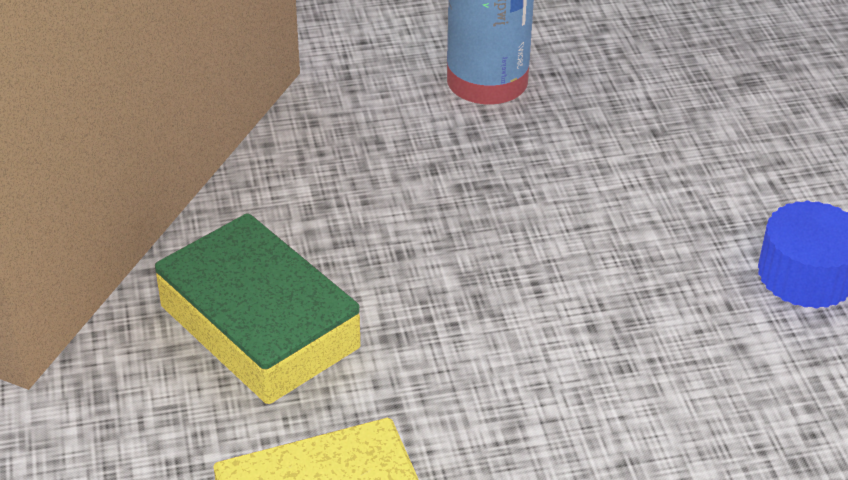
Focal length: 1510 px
Prompt: The sponge at pixel 259,307 — how wide is it in reality? Measure in millimeters. Just the number.
Response: 69

Prompt: Before I go further, how long is the sponge at pixel 259,307? Measure in millimeters. Just the number.
Response: 102

Prompt: The sponge at pixel 259,307 is how far from the camera? Measure in millimeters. Just the number.
Response: 775

